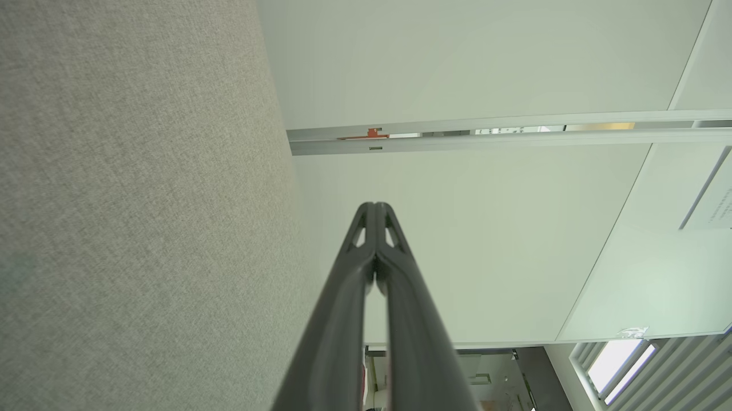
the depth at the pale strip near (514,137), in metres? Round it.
Roughly 0.73 metres.

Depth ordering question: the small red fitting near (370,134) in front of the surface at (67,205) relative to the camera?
Nope.

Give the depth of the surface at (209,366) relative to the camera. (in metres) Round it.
Roughly 0.22 metres.

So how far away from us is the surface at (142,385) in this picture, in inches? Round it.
Roughly 6 inches.

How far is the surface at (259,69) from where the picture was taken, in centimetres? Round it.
Roughly 33 centimetres.

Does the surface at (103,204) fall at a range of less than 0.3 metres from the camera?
Yep.

